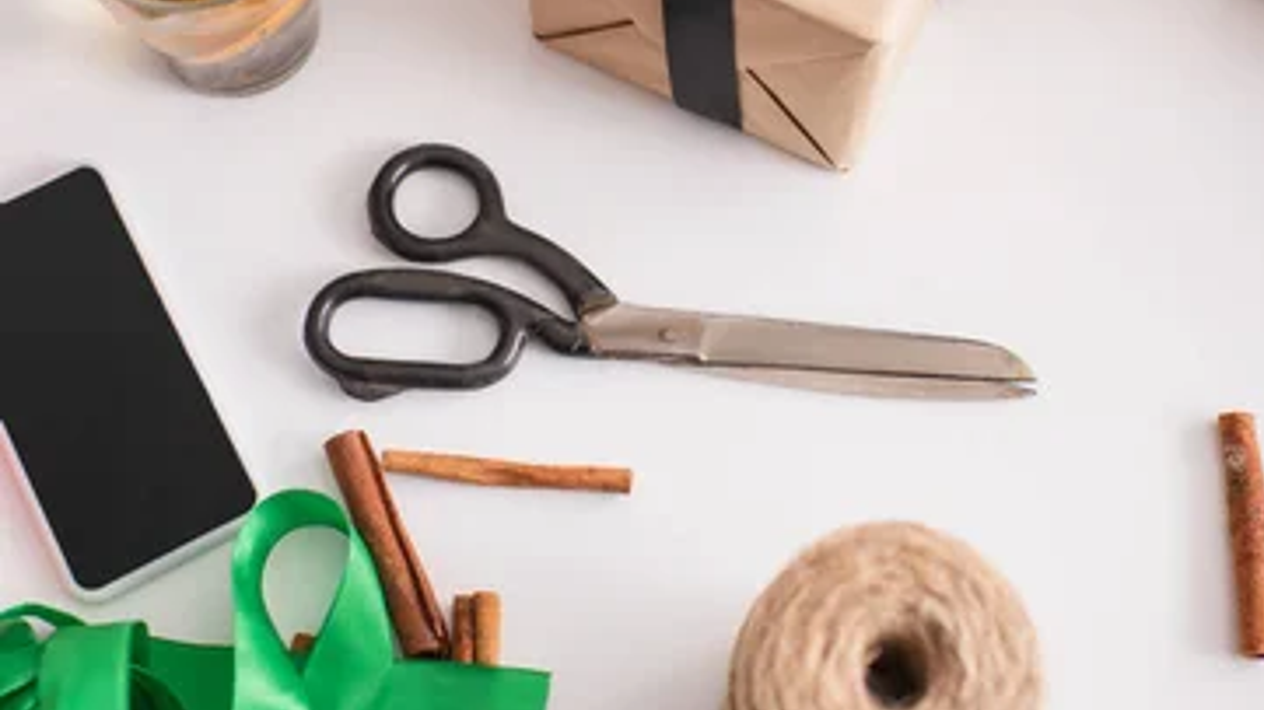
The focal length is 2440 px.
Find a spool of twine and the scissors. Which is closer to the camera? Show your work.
Spool of twine: at (880, 697), depth ≈ 61.8 cm
Scissors: at (607, 313), depth ≈ 72.7 cm
Compare the depths: 61.8 < 72.7
Answer: spool of twine
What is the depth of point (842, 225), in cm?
75.1
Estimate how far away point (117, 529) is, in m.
0.71
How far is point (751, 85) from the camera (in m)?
0.73
